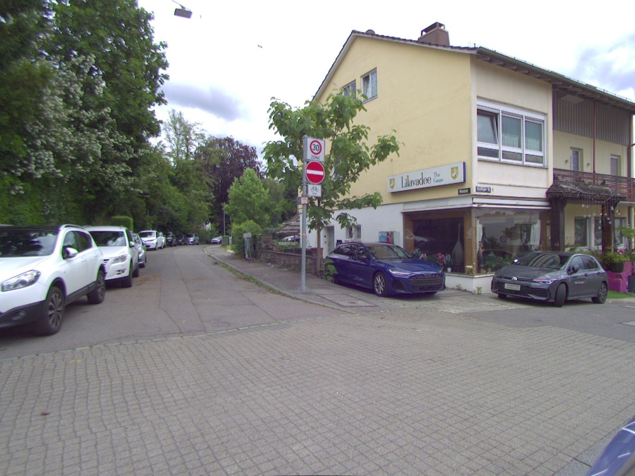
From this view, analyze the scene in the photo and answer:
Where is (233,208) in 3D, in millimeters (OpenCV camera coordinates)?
(-9389, -3257, 44272)

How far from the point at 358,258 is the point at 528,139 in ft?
25.1

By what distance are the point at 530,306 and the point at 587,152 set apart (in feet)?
41.0

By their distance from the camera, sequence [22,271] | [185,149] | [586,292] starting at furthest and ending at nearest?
[185,149] → [586,292] → [22,271]

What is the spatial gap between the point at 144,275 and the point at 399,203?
941 centimetres

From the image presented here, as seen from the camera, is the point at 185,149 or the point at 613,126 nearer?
the point at 613,126

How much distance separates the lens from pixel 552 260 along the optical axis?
1241 centimetres

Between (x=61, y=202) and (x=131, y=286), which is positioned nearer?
(x=131, y=286)

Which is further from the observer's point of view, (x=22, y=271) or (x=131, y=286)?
(x=131, y=286)

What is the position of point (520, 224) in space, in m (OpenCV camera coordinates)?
(7.92, -0.50, 15.33)

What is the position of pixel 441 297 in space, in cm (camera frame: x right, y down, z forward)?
(339, 155, 1074)

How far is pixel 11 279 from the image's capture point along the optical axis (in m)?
5.21

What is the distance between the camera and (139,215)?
3358cm

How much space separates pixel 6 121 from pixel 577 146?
835 inches

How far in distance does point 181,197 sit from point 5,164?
36.4m

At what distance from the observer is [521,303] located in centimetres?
1024

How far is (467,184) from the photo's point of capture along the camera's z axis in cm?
1219

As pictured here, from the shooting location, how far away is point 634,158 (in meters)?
17.8

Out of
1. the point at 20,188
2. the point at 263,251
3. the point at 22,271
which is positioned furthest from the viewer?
the point at 263,251

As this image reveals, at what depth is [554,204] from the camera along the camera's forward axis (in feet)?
46.7

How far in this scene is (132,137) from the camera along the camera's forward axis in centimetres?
1418

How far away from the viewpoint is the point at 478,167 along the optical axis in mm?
12081

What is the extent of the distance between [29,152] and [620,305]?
15866mm
